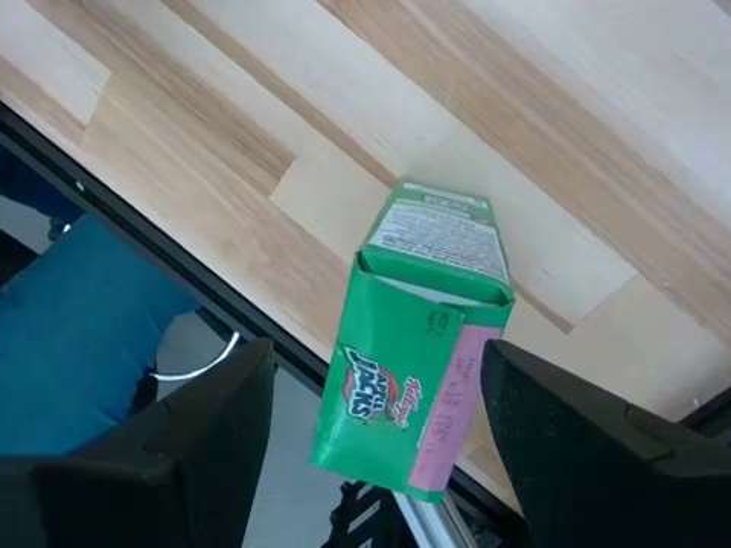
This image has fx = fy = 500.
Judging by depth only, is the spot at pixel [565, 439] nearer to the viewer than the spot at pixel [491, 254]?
Yes

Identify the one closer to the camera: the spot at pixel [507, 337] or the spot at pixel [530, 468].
The spot at pixel [530, 468]

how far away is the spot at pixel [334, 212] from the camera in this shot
10.4 inches

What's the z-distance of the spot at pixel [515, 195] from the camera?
9.6 inches

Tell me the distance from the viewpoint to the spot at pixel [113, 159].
10.7 inches

